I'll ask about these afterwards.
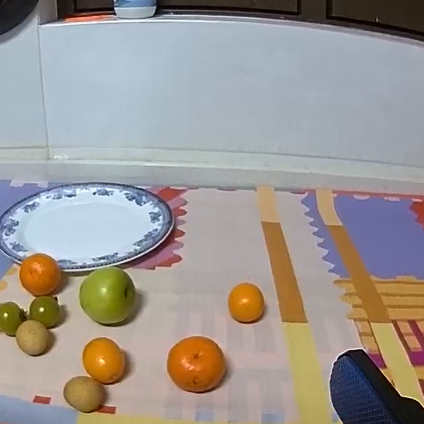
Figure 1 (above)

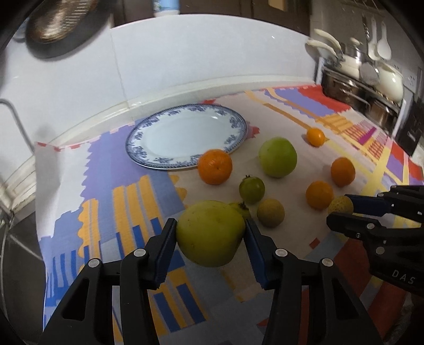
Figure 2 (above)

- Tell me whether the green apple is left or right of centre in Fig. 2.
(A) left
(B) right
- B
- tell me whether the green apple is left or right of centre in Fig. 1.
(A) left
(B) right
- A
